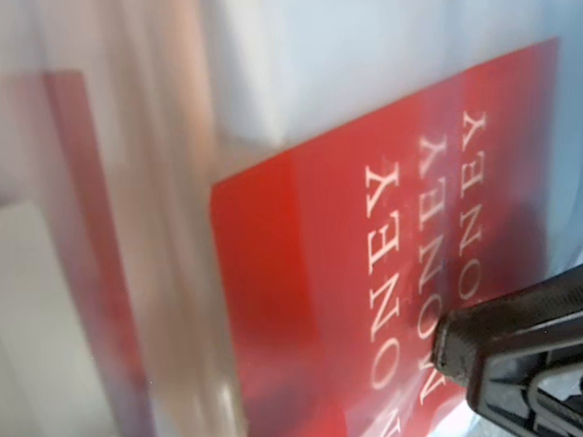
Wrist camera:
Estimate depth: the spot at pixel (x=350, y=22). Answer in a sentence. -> I'd estimate 99 millimeters.
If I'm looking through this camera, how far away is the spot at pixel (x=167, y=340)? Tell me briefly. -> Close to 96 millimeters.
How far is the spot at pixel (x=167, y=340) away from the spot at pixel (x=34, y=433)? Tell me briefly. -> Straight line: 23 millimeters.
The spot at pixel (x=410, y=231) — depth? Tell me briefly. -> 131 millimeters.
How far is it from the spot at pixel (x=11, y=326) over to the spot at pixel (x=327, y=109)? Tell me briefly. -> Just about 59 millimeters.
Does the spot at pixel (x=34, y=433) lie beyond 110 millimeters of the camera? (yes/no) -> No.
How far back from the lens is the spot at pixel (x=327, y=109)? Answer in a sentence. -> That's 99 millimeters.
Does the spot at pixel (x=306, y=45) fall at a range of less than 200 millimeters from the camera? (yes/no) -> Yes.
